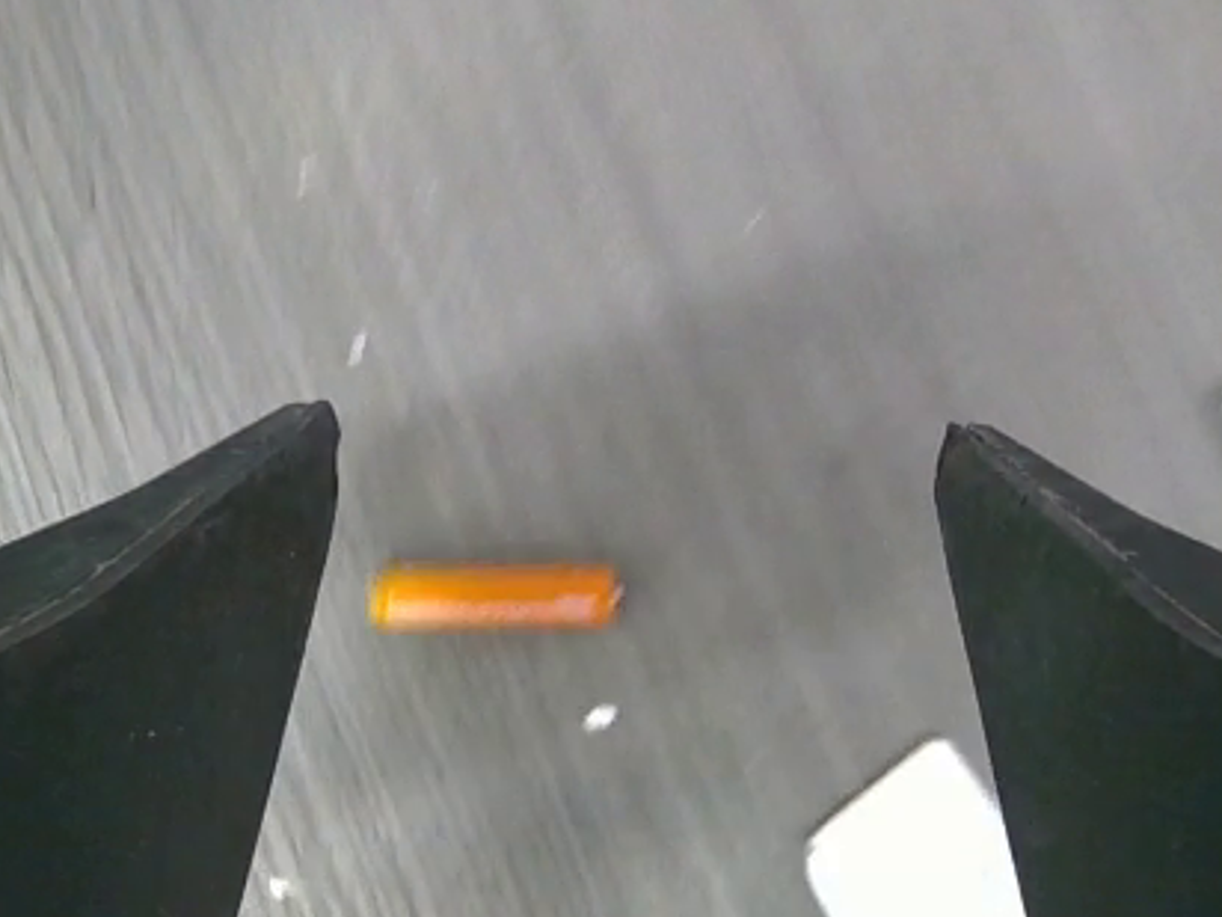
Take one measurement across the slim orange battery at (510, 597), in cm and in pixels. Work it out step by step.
Physical size: about 4.3 cm
Endpoints: (372, 597), (621, 597)
Size in the image = 621 - 372 = 249 px
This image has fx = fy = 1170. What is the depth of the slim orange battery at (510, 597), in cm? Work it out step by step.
Distance = focal length * physical size / size in the image = 1170 * 4.3 / 249 = 20.2 cm
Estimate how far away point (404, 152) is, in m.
0.219
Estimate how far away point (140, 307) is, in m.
0.211
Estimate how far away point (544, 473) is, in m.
0.213
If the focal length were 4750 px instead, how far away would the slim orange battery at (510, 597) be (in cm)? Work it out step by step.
Distance = focal length * physical size / size in the image = 4750 * 4.3 / 249 = 82.0 cm
